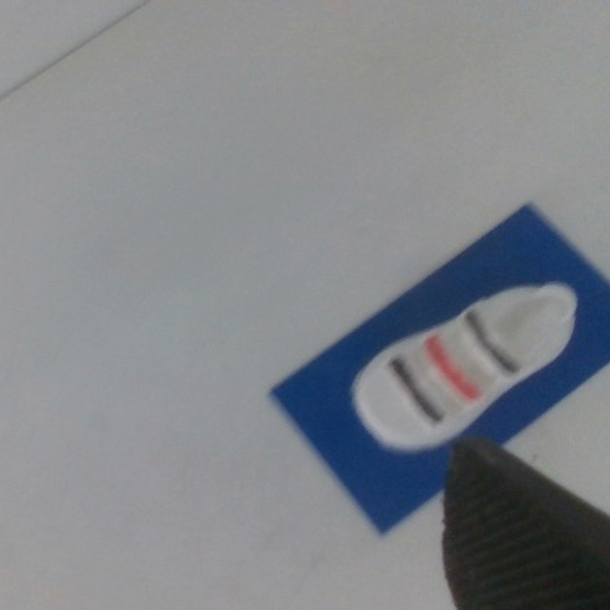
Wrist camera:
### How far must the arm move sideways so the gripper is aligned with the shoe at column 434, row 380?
Maybe 0.132 m to the right.

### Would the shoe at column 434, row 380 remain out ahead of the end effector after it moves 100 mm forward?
Yes.

